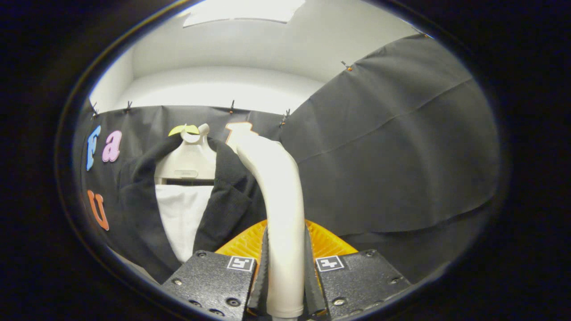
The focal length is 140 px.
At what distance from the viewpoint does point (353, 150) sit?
44.1 centimetres

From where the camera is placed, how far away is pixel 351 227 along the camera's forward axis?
1.314ft

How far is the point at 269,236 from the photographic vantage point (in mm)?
101

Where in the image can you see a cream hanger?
(189,162)

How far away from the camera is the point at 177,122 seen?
2.012 feet

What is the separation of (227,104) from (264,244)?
976mm

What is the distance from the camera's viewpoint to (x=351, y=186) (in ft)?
1.43

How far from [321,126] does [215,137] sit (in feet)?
1.87

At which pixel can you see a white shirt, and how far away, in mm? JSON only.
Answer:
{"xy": [180, 218], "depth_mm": 175}

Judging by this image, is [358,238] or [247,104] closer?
[358,238]

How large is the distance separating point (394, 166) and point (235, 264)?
40.3cm

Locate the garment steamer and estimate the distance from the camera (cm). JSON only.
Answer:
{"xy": [279, 214], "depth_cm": 10.8}

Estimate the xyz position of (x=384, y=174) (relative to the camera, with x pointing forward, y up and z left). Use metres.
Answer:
(0.335, -0.035, -0.263)

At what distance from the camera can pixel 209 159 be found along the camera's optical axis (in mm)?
247

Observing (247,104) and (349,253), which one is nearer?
(349,253)

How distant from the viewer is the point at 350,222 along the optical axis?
1.335 feet

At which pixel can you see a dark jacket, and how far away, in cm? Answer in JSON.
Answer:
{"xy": [225, 200], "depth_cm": 20.6}

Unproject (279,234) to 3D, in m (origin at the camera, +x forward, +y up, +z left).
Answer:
(0.098, -0.064, 0.008)

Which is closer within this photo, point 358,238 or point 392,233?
point 392,233

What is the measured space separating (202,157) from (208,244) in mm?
184

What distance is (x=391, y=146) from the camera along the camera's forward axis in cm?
31.9
